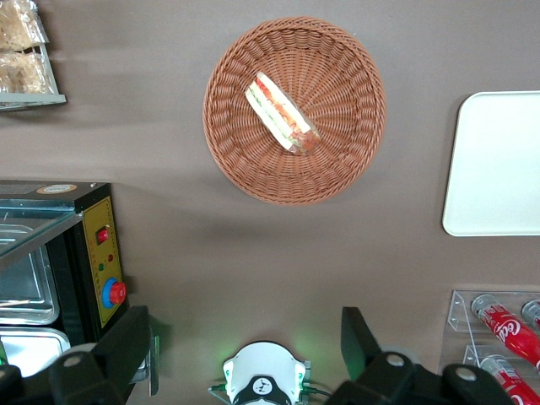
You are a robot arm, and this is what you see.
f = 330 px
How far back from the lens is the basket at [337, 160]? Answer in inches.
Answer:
About 22.9 in
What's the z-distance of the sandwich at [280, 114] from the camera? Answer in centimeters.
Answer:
About 48.4 cm
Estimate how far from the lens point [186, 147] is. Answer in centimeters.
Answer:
About 60.3 cm
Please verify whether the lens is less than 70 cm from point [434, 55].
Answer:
Yes
